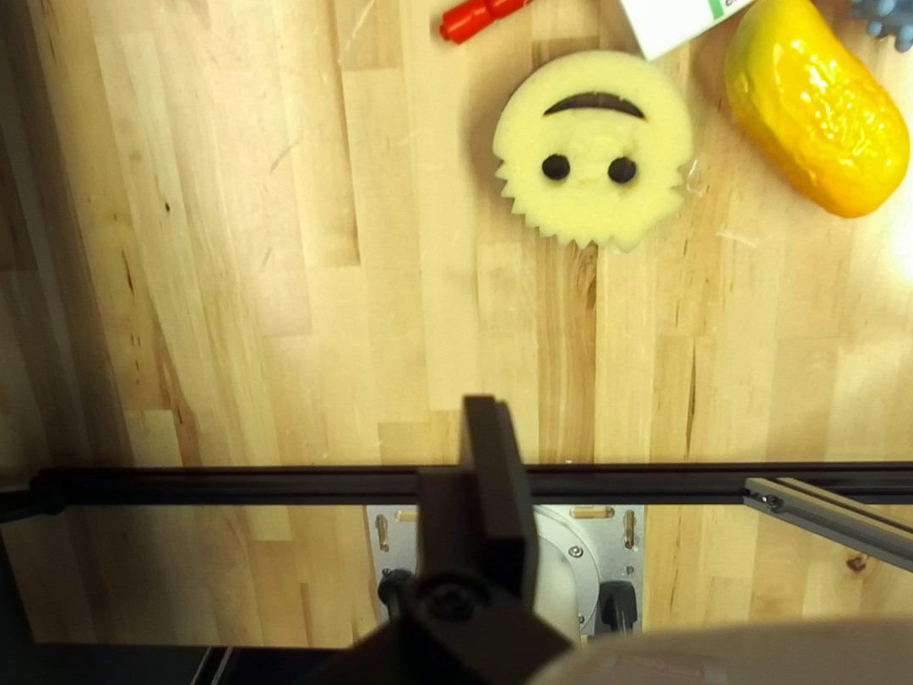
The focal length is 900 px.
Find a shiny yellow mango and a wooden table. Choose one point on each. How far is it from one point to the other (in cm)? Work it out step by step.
Shiny yellow mango: pixel (821, 112), depth ≈ 43.6 cm
Wooden table: pixel (225, 308), depth ≈ 57.5 cm
Gap across the image ≈ 32.4 cm
Depth gap = 57.5 - 43.6 = 13.9 cm
Distance = √(gap across the image² + depth gap²) = √(32.4² + 13.9²) = 35.3 cm
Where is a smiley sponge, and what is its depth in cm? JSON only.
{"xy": [598, 147], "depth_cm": 47.0}
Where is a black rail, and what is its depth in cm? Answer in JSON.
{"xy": [260, 485], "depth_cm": 61.4}
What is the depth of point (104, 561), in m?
0.679
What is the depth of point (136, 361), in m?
0.602
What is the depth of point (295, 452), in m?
0.615
